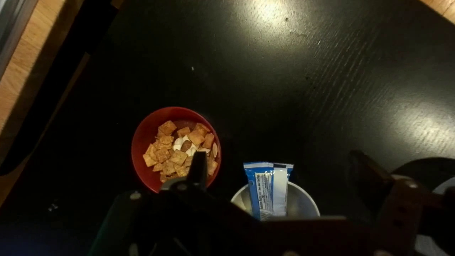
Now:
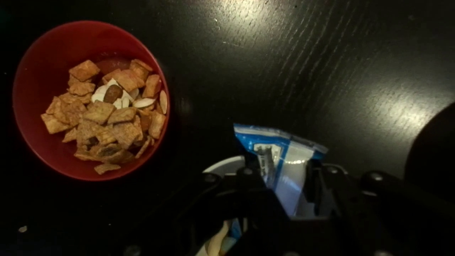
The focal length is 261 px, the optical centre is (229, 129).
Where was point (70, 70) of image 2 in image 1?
[159, 127]
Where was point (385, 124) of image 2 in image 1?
hidden
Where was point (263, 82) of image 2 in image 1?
[279, 140]
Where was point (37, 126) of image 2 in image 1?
[140, 162]
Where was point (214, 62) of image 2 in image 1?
[248, 125]
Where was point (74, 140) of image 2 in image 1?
[160, 171]
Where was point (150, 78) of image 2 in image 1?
[208, 136]
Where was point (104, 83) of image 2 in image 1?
[179, 136]
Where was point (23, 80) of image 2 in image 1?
[137, 136]
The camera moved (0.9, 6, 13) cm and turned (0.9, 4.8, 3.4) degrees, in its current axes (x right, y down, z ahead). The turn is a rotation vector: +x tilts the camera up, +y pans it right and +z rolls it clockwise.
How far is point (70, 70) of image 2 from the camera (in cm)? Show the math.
Match in image 1: (159, 127)
Lens distortion: small
With the camera's turn undone = (159, 127) rotated by (-0.9, -4.8, -3.4) degrees = (135, 136)
Shift in y = 136 − 70 = 66 px
Pixels from centre = 136 − 129 = 7 px
Depth = (focal length × move down − pixels from centre × move ahead) ÷ shift = (261 × 6 − 7 × 13) ÷ 66 = (1566 − 91) ÷ 66 = 1475 ÷ 66 = 22.3 cm
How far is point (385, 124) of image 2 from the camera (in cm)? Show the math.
Match in image 1: hidden, so can't triangulate
Depth ≈ 23.6 cm
